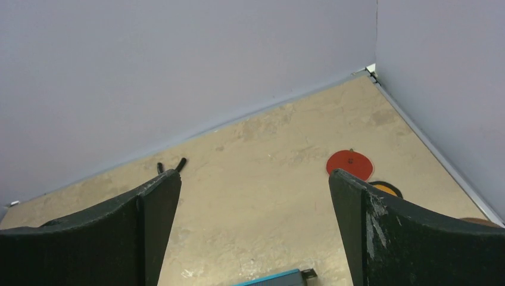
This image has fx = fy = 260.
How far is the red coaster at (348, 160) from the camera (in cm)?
47.5
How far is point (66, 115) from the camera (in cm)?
62.1
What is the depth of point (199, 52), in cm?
56.6
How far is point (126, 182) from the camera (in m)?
0.682
